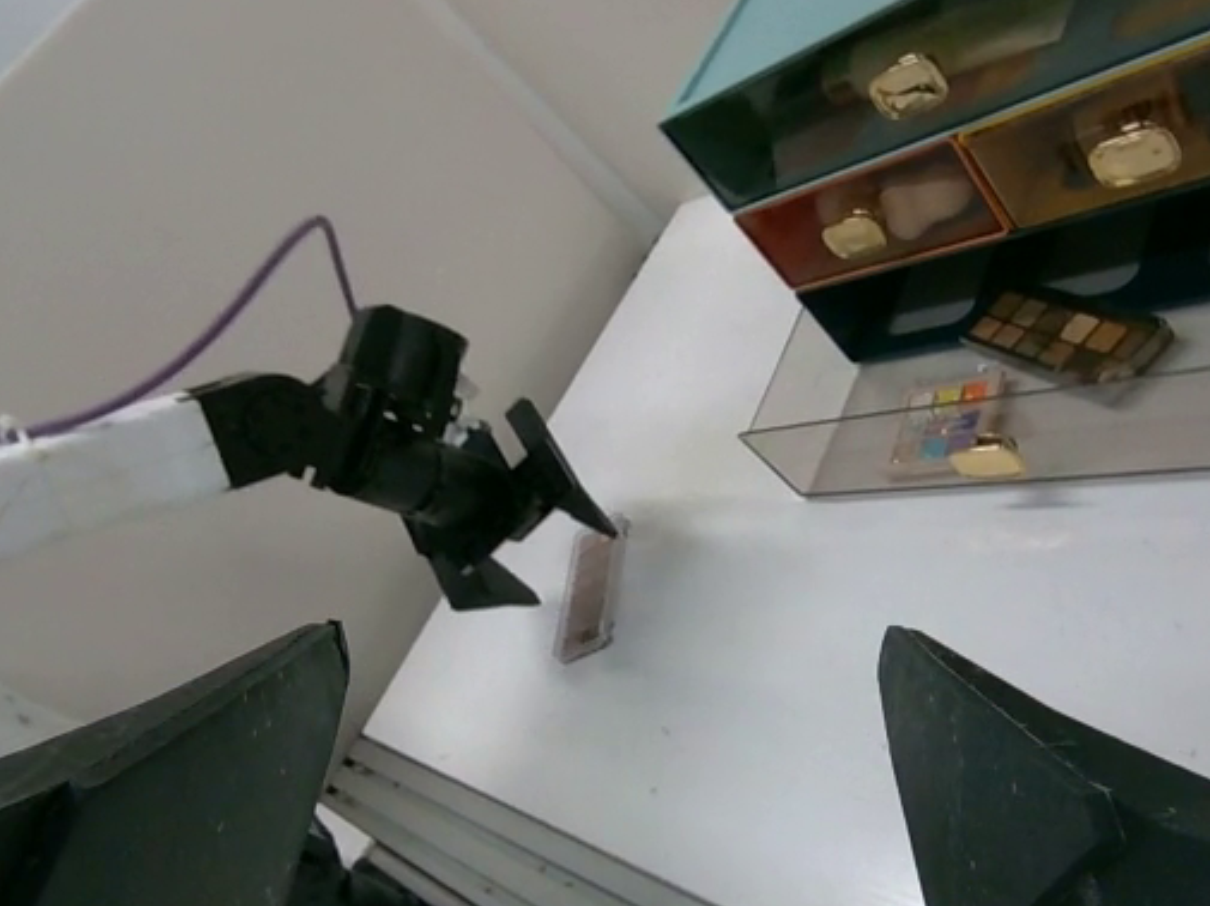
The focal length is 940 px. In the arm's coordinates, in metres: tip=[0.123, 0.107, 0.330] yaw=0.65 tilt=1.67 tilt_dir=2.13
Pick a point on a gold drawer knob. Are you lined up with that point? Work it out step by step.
Gold drawer knob: pixel (906, 89)
Going straight down, the gripper lands: below the picture
Gap right in the picture ~ 0.079 m
Gap up in the picture ~ 0.401 m
Picture right, in the arm's axes = (cos(yaw), sin(yaw)) = (cos(0.65), sin(0.65)) = (0.796, 0.605)
Picture up, in the arm's axes = (-sin(yaw), cos(yaw)) = (-0.605, 0.796)
Move = gap right * picture right + gap up * picture up = 0.079 * (0.796, 0.605) + 0.401 * (-0.605, 0.796) = (-0.180, 0.367) m
Goal = tip + move = (0.123, 0.107) + (-0.180, 0.367) = (-0.057, 0.474) m
Length of the move = sqrt((-0.180)**2 + 0.367**2) = 0.409 m
Lined up (within 0.02 m)? 0.409 >= 0.02, so no
